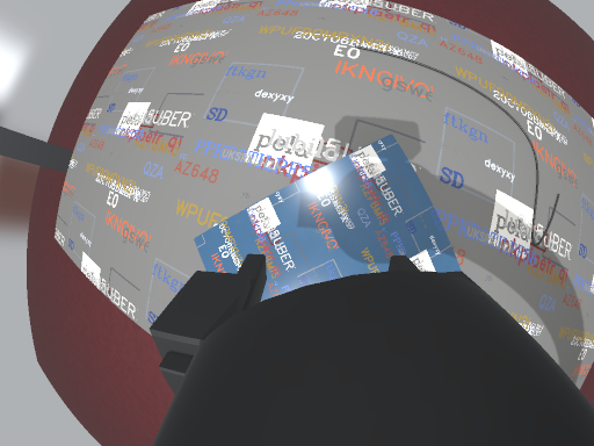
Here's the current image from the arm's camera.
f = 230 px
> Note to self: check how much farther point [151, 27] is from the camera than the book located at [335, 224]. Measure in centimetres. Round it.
10 centimeters
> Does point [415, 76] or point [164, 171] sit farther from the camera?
point [164, 171]
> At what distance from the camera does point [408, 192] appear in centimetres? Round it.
17 centimeters
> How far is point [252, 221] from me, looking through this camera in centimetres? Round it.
19 centimeters
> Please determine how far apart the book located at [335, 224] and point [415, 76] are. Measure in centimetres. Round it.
18 centimeters
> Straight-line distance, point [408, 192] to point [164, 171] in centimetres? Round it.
25 centimeters
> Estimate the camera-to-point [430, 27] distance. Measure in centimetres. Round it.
19 centimeters
